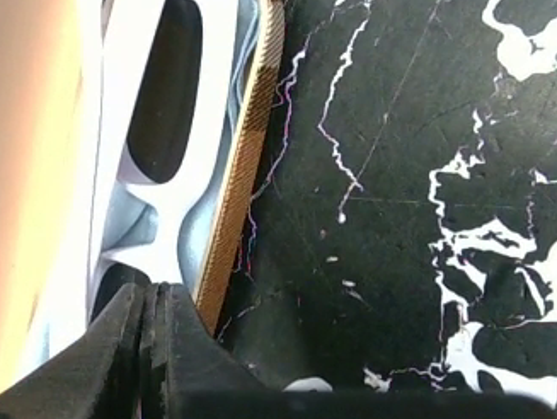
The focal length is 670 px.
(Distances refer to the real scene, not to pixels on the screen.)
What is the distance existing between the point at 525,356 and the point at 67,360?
0.118 m

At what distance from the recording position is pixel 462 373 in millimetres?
175

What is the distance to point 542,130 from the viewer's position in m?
0.166

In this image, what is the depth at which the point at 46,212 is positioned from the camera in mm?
178

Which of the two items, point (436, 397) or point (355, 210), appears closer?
point (436, 397)

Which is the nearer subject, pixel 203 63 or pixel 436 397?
pixel 436 397

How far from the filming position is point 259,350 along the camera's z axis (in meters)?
0.196

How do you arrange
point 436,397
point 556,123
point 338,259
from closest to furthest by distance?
point 436,397
point 556,123
point 338,259

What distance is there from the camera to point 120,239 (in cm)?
19.0

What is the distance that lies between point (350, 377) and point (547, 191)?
0.069m

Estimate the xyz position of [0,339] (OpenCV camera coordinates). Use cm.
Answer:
(-7.8, 3.7, 18.0)

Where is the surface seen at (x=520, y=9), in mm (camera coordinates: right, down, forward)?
(56, -47, 166)

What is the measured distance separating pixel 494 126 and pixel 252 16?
0.064 metres

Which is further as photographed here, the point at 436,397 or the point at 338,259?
the point at 338,259

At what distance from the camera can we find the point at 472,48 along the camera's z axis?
17.1cm

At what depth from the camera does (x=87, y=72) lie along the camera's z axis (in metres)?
0.171

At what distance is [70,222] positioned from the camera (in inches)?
6.89

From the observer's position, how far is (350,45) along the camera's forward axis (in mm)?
182

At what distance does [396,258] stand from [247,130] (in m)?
0.051

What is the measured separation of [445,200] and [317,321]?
0.047m

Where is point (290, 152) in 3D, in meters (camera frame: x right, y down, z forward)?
(0.003, -0.016, 0.190)

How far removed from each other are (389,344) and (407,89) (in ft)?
0.218

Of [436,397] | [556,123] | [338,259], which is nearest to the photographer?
[436,397]
